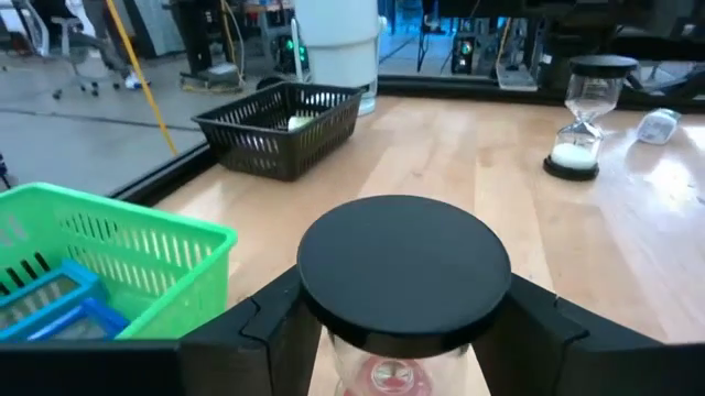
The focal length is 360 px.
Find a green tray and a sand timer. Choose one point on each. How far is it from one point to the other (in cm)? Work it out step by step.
Green tray: at (155, 252), depth ≈ 18.5 cm
Sand timer: at (404, 271), depth ≈ 7.4 cm
Offset in the image plane ≈ 11.5 cm
Depth offset = 18.5 - 7.4 = 11.1 cm
Distance = sqrt(offset in the image plane^2 + depth offset^2) = sqrt(11.5^2 + 11.1^2) = 16.0 cm
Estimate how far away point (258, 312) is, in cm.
6.7
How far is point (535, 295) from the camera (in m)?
0.076
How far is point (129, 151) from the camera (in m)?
2.404
